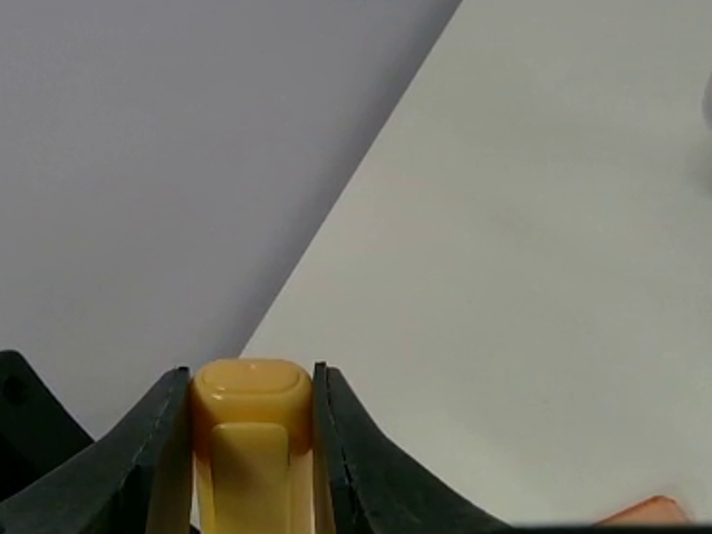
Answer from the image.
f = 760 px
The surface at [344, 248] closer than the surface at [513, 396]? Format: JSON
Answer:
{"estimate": false}
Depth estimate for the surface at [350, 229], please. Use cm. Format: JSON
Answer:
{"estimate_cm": 58.8}
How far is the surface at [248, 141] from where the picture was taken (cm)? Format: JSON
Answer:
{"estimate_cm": 59.9}
